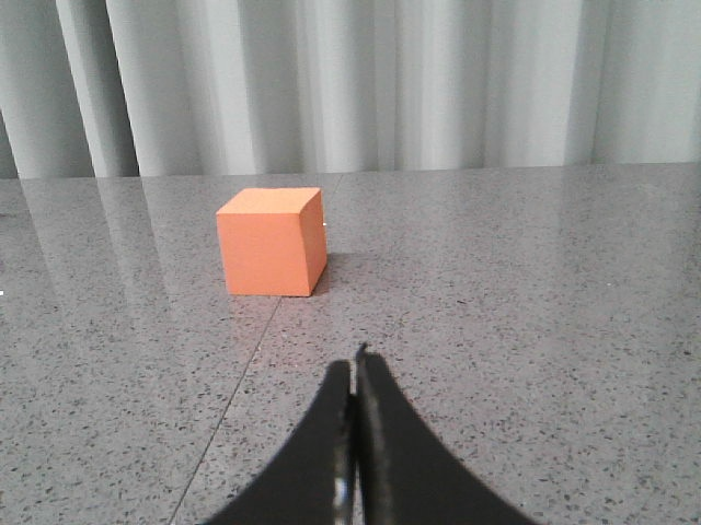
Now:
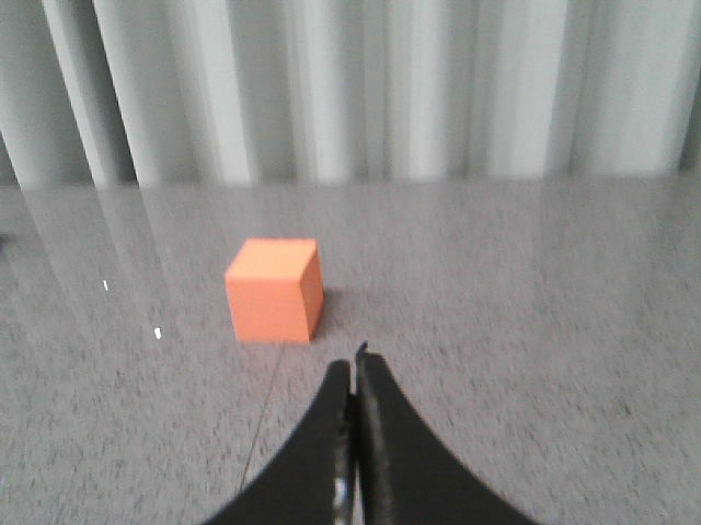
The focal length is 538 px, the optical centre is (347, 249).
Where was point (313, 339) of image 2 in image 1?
[314, 293]
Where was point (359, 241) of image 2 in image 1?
[368, 215]
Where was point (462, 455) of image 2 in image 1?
[487, 395]
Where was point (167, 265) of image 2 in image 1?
[160, 235]
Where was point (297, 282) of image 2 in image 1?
[297, 217]
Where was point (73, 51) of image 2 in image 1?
[81, 38]
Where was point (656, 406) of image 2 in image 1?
out of view
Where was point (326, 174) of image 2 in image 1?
[335, 165]
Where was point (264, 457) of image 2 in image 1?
[250, 396]
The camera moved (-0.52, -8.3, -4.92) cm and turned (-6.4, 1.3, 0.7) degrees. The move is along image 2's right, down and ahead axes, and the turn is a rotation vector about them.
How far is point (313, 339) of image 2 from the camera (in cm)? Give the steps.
Same point in image 1: (314, 293)
Lens distortion: small
Without the rotation = (314, 293) rotated by (6.4, -1.3, -0.7) degrees = (302, 233)
Shift in y = 233 - 339 = -106 px
Pixels from centre = 233 - 249 = -16 px
Depth = (focal length * move down - pixels from centre * move ahead) / shift = (538 * (-8.3) - (-16) * (-4.92)) / (-106) = (-4465.4 - 78.72) / (-106) = -4544.12 / (-106) = 42.9 cm
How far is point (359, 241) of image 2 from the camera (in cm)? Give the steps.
Same point in image 1: (368, 215)
Lens distortion: small
Without the rotation = (368, 215) rotated by (6.4, -1.3, -0.7) degrees = (355, 154)
Shift in y = 154 - 241 = -87 px
Pixels from centre = 154 - 249 = -95 px
Depth = (focal length * move down - pixels from centre * move ahead) / shift = (538 * (-8.3) - (-95) * (-4.92)) / (-87) = (-4465.4 - 467.4) / (-87) = -4932.8 / (-87) = 56.7 cm
